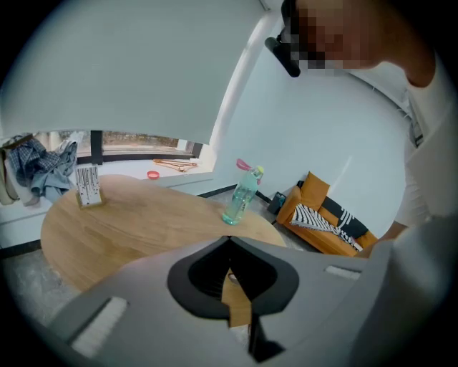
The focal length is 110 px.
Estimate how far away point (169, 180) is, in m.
0.745
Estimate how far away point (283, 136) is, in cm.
154.1
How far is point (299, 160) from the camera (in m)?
1.489
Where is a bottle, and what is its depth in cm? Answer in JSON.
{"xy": [247, 188], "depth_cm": 37.5}
